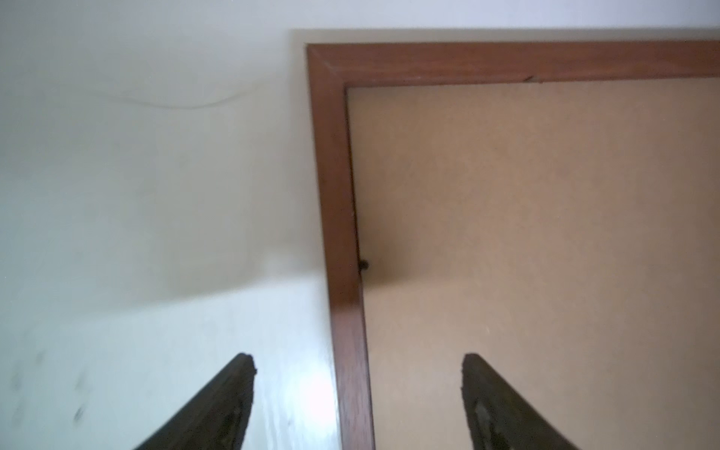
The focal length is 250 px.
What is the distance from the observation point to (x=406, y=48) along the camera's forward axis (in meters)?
0.119

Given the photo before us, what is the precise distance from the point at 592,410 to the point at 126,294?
0.267m

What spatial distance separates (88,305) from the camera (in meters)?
0.113

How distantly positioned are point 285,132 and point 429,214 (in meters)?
0.082

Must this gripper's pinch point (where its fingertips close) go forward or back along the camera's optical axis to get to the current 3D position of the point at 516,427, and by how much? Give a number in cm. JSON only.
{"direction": "back", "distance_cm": 3.1}

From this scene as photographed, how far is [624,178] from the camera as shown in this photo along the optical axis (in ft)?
0.475

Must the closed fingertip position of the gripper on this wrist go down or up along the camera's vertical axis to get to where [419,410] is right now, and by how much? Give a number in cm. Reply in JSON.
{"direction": "down", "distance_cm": 4.7}

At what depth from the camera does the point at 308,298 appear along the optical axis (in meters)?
0.128

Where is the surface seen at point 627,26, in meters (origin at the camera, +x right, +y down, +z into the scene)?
(0.147, -0.102, 0.137)

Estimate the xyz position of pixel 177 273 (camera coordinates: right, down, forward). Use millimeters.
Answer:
(-85, 21, 118)

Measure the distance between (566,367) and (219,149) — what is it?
223 millimetres

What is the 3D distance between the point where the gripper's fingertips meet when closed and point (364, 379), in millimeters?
47

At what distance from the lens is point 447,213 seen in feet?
0.440

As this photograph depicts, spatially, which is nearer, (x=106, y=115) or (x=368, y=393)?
(x=106, y=115)

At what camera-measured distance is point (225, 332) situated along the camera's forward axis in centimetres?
12.4

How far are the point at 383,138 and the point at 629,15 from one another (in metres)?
0.152

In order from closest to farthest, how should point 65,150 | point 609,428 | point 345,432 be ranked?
point 65,150 < point 345,432 < point 609,428

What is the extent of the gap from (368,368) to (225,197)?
109 millimetres

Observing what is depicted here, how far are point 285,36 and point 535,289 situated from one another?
7.10 inches

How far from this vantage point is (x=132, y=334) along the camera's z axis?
11.7cm

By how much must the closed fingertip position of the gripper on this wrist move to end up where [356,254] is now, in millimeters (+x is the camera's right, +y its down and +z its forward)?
(0, -37, 28)

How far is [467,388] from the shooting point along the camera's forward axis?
0.090 meters

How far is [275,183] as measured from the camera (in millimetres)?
121

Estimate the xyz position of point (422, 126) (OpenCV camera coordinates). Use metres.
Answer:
(0.032, -0.047, 0.128)

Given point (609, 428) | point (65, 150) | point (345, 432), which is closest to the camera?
point (65, 150)

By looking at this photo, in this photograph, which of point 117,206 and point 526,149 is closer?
point 117,206
